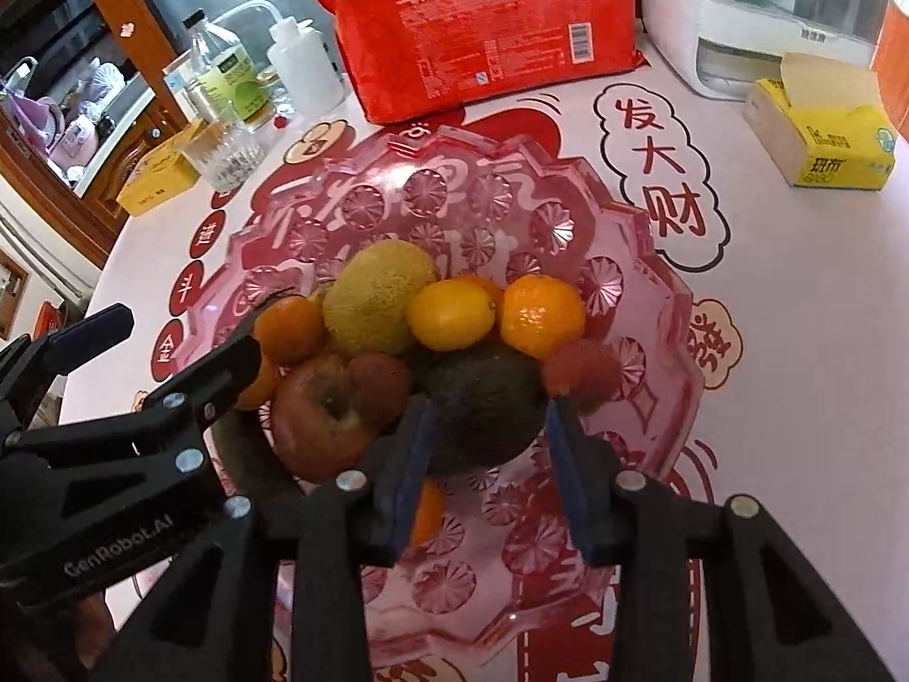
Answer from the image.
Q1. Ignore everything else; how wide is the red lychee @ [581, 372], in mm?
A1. 31 mm, roughly.

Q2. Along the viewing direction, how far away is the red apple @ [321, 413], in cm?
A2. 16.1 cm from the camera.

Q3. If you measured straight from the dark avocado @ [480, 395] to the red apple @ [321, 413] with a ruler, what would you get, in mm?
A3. approx 74 mm

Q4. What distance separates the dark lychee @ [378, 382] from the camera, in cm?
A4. Roughly 15.8 cm.

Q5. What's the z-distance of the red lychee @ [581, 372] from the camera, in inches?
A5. About 6.0 in from the camera.

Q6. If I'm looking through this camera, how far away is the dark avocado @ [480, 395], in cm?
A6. Depth: 15.5 cm.

